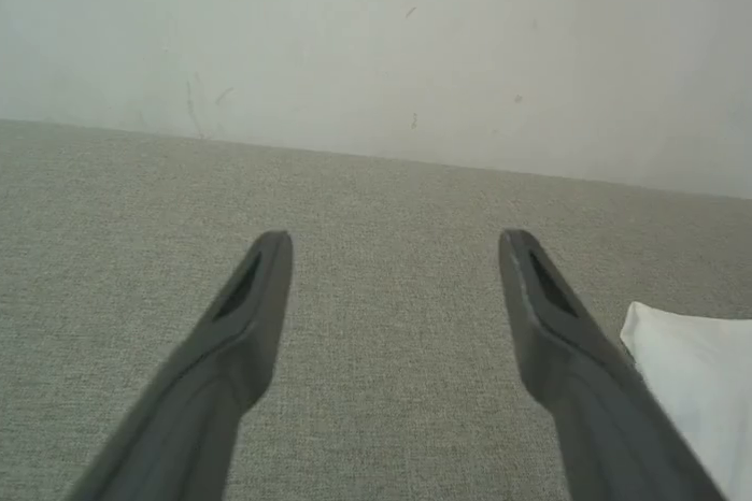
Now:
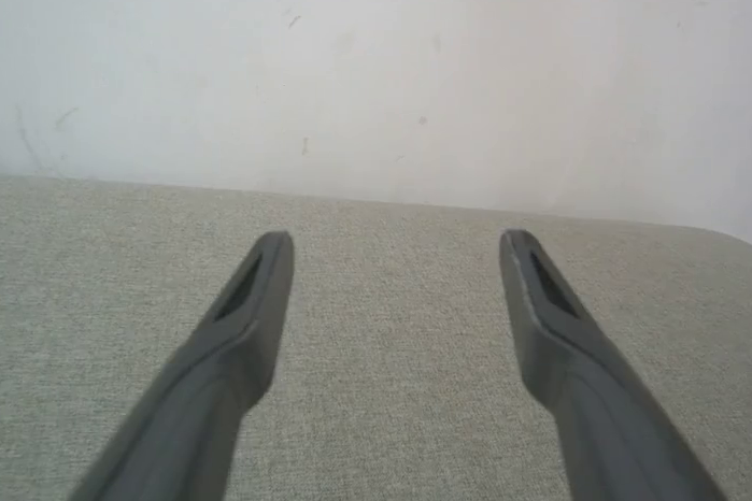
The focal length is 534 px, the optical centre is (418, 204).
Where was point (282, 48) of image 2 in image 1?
[399, 34]
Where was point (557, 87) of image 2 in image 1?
[646, 67]
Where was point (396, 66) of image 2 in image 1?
[496, 48]
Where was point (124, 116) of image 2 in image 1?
[268, 92]
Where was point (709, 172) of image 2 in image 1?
out of view
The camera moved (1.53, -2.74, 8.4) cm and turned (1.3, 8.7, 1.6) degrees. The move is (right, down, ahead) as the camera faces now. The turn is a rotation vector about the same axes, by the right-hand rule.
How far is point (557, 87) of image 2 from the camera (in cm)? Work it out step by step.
Same point in image 1: (646, 67)
Lens distortion: small
With the camera's turn undone = (646, 67) rotated by (-1.3, -8.7, -1.6) degrees = (551, 81)
Parallax in x = 551 - 557 = -6 px, too small to triangulate
Depth ~ 64.7 cm
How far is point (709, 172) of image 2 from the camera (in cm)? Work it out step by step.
Same point in image 1: out of view, so can't triangulate
Depth ~ 77.7 cm
